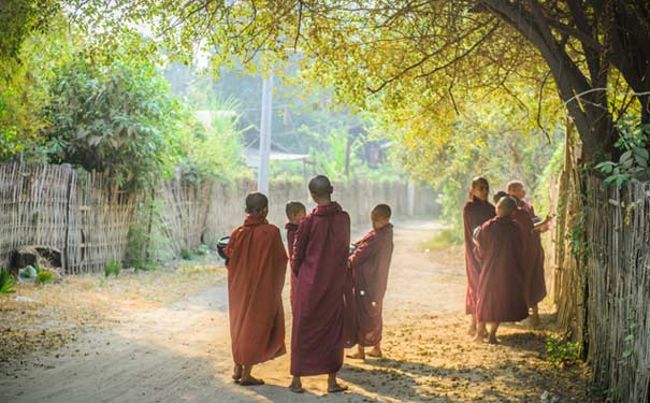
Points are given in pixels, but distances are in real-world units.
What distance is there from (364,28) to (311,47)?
663 mm

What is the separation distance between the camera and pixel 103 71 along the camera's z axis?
1403cm

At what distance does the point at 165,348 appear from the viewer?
310 inches

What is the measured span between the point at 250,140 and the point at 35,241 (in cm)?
2539

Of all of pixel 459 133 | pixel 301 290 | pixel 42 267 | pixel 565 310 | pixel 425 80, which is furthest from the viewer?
pixel 459 133

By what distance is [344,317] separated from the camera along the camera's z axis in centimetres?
664

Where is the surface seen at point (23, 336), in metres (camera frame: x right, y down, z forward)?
(-3.09, 1.39, 8.02)

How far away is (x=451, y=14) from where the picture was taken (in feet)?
24.6

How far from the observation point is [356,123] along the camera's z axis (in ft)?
138

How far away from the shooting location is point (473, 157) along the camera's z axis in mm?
19469

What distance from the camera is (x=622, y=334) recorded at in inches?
221

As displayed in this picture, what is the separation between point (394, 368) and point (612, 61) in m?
3.34

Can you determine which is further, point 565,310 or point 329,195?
point 565,310

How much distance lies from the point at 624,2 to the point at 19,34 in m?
5.27

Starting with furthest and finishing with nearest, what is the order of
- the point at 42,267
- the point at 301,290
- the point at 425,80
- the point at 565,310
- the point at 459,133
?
the point at 459,133 > the point at 42,267 > the point at 425,80 > the point at 565,310 > the point at 301,290

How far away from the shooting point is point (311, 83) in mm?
9570

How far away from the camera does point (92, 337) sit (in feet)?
27.0

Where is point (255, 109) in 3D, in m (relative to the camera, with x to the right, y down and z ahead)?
(-3.39, -4.49, 38.03)

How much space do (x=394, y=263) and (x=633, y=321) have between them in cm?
1191

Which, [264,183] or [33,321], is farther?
[264,183]

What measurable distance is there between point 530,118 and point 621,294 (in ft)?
16.1

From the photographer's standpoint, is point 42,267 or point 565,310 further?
point 42,267

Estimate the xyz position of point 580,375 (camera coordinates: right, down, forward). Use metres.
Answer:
(2.22, 1.51, 6.79)
